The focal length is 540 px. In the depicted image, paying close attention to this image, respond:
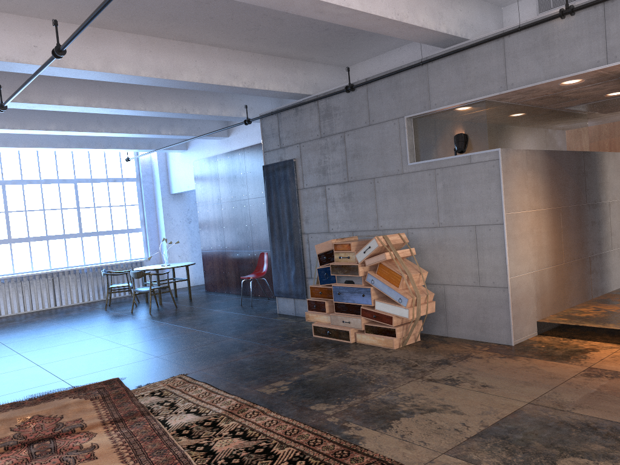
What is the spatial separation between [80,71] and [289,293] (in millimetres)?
4411

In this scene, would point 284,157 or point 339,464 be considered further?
point 284,157

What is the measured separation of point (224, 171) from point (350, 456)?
30.4 feet

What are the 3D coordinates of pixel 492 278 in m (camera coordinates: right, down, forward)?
(1.77, 0.38, 5.96)

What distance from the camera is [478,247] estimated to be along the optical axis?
6050 millimetres

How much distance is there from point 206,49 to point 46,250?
7935mm

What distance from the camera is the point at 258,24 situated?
651cm

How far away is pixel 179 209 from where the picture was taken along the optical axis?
14.3 m

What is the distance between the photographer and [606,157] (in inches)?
299

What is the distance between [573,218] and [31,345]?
8026 millimetres

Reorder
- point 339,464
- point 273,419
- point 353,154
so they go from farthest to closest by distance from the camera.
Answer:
point 353,154 > point 273,419 > point 339,464

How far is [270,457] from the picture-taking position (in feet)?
11.7

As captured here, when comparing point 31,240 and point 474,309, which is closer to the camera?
point 474,309

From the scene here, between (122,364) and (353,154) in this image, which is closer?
(122,364)

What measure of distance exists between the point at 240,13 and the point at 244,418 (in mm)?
4428

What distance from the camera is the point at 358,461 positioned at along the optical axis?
3.41 meters

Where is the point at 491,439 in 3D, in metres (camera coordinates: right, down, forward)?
(1.07, 1.31, 3.60)

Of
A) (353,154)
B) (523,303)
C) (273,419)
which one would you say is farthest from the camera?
(353,154)

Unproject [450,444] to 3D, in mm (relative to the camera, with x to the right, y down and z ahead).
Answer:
(786, 1335, 3569)

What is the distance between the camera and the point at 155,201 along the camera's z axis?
14.2m

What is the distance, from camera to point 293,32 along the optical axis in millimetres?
6918

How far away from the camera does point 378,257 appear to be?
20.1 ft

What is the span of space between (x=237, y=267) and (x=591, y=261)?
7288 mm
